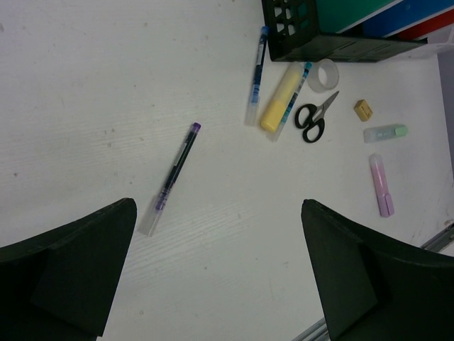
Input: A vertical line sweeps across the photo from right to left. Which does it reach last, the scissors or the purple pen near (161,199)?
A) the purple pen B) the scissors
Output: A) the purple pen
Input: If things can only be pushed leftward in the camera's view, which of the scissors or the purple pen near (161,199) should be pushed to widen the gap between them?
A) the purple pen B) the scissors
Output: A) the purple pen
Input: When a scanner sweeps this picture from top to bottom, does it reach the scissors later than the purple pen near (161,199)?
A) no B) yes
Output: A) no
